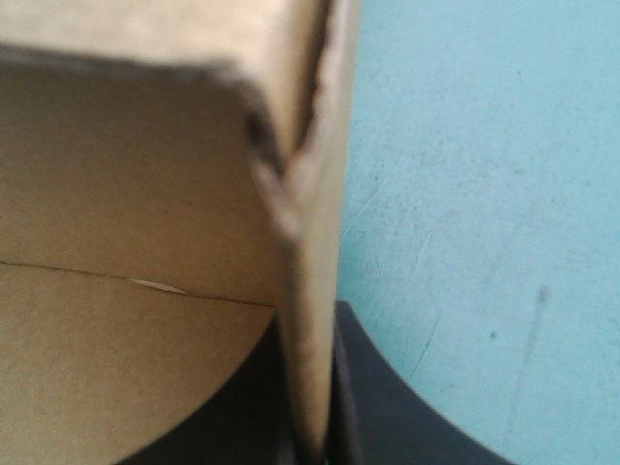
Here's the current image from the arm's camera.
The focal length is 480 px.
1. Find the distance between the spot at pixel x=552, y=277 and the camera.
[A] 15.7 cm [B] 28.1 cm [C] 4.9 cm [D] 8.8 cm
B
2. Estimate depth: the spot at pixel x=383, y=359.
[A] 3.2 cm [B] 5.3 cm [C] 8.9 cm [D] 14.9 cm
C
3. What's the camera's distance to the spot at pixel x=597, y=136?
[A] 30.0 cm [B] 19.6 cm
A
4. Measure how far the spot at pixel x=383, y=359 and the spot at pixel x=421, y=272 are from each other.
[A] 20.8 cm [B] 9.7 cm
A
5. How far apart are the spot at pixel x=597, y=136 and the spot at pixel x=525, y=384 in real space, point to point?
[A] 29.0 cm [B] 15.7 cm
B
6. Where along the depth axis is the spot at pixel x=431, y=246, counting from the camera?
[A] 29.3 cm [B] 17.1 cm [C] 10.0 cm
A
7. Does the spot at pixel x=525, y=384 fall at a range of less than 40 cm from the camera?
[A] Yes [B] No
A
